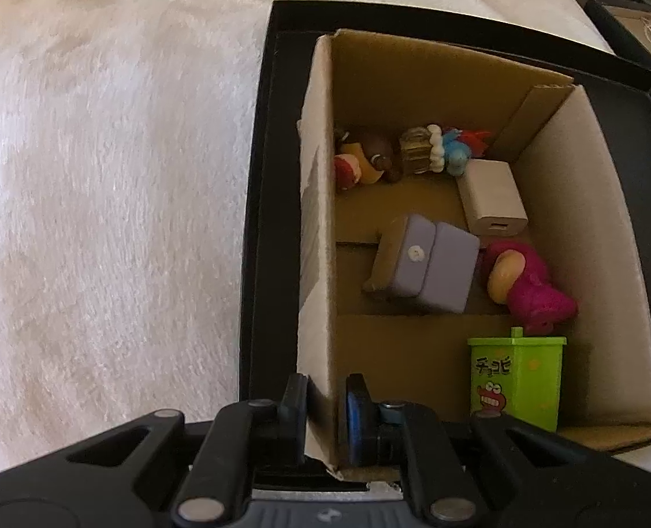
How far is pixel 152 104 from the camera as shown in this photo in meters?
0.29

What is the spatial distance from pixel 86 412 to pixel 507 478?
0.718ft

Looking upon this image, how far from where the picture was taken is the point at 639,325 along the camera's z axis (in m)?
0.16

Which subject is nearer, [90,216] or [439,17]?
[90,216]

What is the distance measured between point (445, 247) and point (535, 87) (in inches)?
4.42

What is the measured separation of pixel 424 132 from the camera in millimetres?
247

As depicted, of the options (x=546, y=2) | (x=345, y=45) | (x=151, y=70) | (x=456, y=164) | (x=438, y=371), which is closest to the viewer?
(x=345, y=45)

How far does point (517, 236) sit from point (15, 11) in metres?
0.55

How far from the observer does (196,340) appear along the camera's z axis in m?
0.23

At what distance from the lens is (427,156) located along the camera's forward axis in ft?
0.83

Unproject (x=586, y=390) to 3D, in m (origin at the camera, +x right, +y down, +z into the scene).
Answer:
(0.139, 0.066, 0.191)

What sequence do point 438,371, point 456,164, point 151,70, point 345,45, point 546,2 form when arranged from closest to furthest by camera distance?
point 345,45, point 438,371, point 456,164, point 151,70, point 546,2

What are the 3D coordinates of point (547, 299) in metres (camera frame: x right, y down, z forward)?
(0.117, 0.017, 0.204)

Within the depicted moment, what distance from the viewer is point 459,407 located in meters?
0.22

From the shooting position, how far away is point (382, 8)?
31.1 centimetres

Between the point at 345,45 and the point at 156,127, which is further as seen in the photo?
the point at 156,127

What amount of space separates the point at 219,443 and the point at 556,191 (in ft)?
0.77

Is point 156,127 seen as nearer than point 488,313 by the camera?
No

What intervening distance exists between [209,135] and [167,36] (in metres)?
0.13

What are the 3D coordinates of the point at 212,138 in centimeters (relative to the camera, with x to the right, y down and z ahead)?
(-7.7, -8.7, 28.0)

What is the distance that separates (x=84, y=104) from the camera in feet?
0.93

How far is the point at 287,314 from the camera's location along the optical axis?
9.31 inches

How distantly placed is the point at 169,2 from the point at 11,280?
0.29 meters
